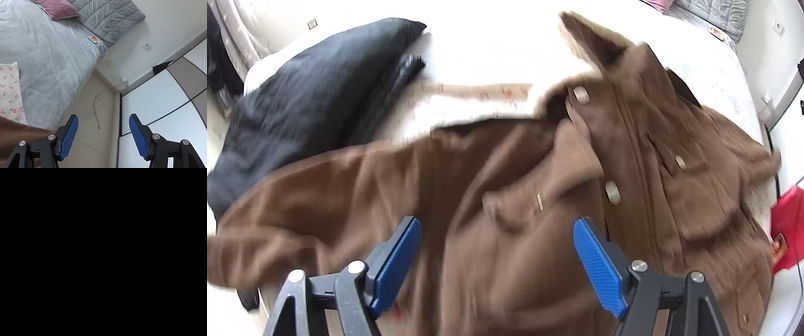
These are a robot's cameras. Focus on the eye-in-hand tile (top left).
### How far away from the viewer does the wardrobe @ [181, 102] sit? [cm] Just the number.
73.3

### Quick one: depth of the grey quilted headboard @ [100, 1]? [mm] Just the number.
907

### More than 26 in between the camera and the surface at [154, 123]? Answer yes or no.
yes

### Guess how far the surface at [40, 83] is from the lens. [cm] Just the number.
33.2

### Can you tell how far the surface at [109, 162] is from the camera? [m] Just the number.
0.856

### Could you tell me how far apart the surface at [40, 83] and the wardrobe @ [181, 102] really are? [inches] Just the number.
39.0

